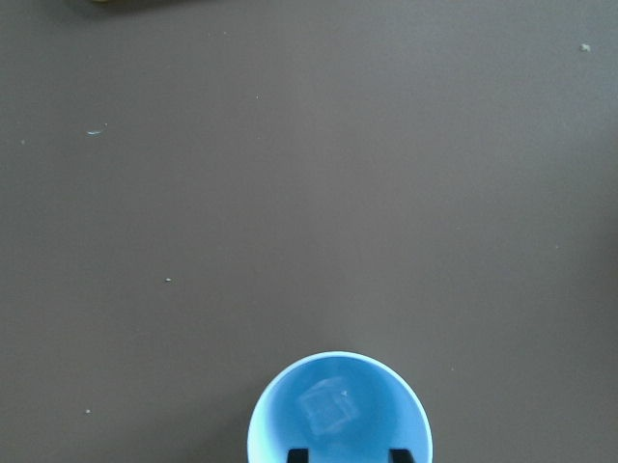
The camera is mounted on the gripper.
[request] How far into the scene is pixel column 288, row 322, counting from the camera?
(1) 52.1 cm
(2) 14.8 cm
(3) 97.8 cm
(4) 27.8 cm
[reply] (4)
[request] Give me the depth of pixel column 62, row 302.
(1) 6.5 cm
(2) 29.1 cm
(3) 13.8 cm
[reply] (2)
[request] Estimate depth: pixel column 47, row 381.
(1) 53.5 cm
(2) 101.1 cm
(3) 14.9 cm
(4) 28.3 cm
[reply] (4)
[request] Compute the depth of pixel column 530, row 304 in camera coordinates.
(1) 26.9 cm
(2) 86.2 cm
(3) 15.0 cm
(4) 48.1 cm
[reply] (1)
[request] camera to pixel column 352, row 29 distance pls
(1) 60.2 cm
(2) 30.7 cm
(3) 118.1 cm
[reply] (2)
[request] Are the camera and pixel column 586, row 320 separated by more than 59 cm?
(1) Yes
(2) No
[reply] (2)
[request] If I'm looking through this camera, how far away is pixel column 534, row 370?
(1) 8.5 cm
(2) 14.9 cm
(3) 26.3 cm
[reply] (3)
